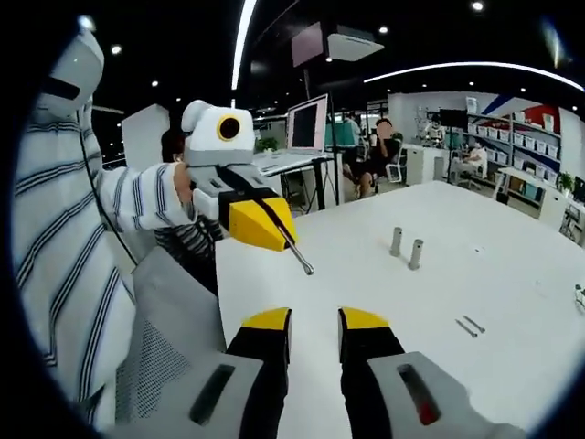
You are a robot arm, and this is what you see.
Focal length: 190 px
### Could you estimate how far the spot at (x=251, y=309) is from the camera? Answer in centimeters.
31.7 centimeters, roughly.

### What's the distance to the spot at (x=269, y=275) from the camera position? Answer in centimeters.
Its depth is about 40.3 centimeters.

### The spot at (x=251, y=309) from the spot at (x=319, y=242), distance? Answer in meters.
The distance is about 0.251 meters.

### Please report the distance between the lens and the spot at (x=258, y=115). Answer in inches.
About 185.4 inches from the camera.

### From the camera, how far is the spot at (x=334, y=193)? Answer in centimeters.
Around 221.7 centimeters.

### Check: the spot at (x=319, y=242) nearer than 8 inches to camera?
No.

